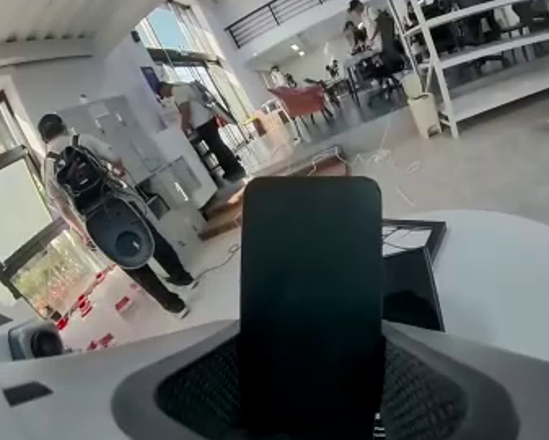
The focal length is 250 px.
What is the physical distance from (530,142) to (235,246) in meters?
2.540

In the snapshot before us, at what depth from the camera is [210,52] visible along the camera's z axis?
17.601 feet

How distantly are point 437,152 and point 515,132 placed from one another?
661mm

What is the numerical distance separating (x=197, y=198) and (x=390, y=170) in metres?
2.151

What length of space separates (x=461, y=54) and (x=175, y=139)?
3149 mm

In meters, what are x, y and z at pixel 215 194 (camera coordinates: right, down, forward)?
(-0.777, -0.329, 3.255)

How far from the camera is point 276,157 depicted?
3.053 meters

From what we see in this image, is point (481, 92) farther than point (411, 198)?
Yes

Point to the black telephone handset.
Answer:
(313, 318)

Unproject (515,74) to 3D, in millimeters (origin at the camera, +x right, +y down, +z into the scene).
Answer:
(2470, -1545, 1591)

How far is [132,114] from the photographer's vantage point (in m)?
2.423

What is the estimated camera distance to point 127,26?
2280 mm

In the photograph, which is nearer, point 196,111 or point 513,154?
point 513,154

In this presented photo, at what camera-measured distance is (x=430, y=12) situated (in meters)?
2.400

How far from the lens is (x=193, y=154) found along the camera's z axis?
10.179 ft

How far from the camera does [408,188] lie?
5.089 feet

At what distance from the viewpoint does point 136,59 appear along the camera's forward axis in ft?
10.267

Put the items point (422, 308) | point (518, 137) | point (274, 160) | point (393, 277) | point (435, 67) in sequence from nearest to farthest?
point (422, 308), point (393, 277), point (518, 137), point (435, 67), point (274, 160)
